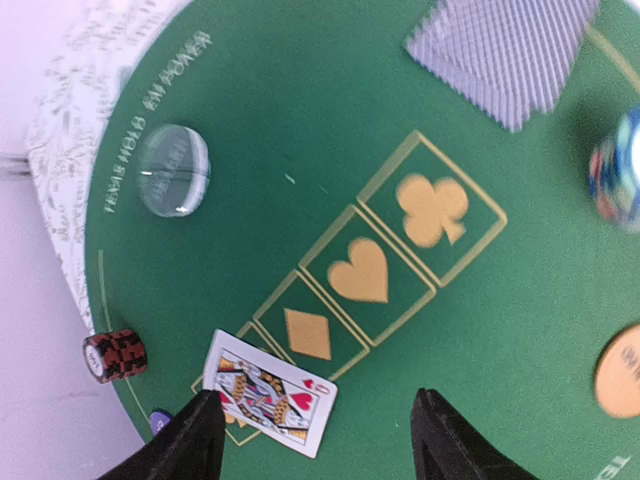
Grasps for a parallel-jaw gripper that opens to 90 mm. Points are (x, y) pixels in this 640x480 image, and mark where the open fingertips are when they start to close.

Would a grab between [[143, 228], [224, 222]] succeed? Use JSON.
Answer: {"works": false, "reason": "slips"}

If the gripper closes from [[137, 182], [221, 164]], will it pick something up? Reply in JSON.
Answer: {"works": true}

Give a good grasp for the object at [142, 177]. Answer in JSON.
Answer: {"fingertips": [[168, 232], [182, 110]]}

